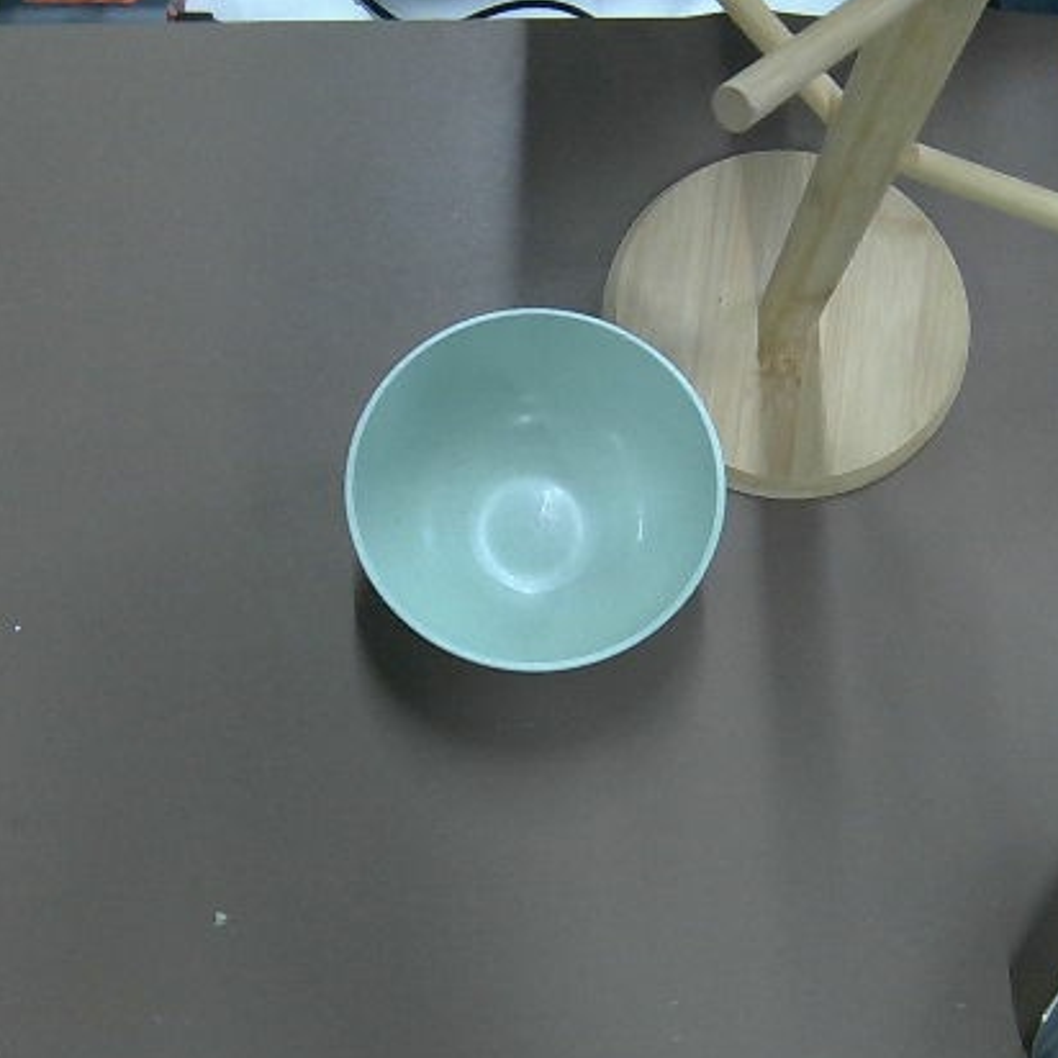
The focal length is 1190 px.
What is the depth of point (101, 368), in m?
0.49
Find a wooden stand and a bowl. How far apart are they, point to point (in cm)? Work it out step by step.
Wooden stand: at (864, 360), depth ≈ 48.2 cm
Bowl: at (532, 489), depth ≈ 46.8 cm
Gap in the image plane ≈ 14.4 cm
Depth gap = 48.2 − 46.8 = 1.4 cm
Straight-line distance = √(gap in the image plane² + depth gap²) = √(14.4² + 1.4²) = 14.5 cm
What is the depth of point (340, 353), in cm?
49.1
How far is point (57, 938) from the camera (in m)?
0.44
